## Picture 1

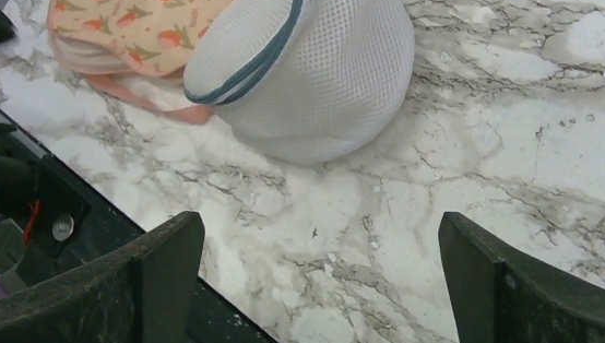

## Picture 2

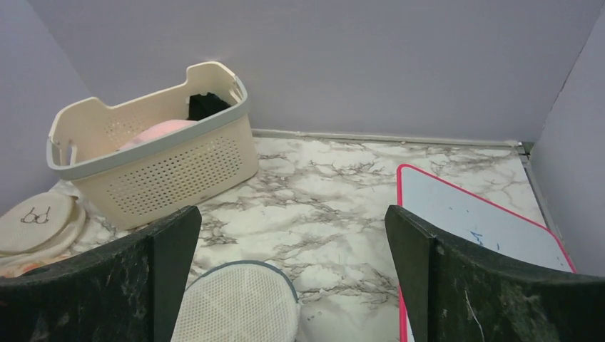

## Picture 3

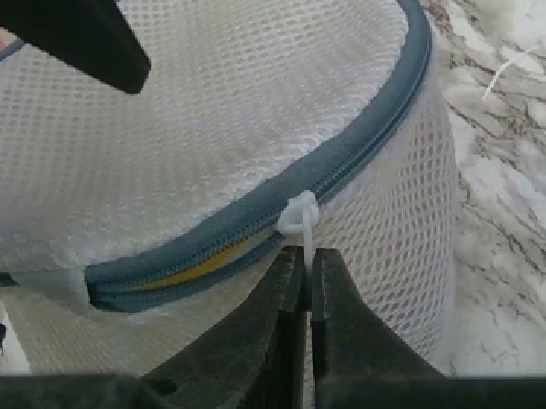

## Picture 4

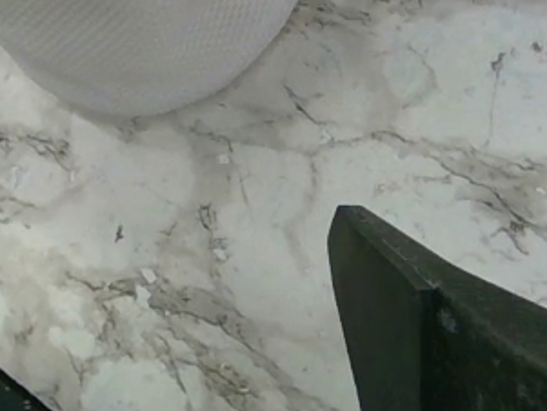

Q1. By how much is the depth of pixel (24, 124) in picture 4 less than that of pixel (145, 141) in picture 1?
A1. 9.7 cm

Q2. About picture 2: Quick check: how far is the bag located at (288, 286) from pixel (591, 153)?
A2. 55.0 cm

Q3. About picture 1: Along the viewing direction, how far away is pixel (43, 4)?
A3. 64.8 cm

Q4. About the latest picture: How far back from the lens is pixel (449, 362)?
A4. 9.4 cm

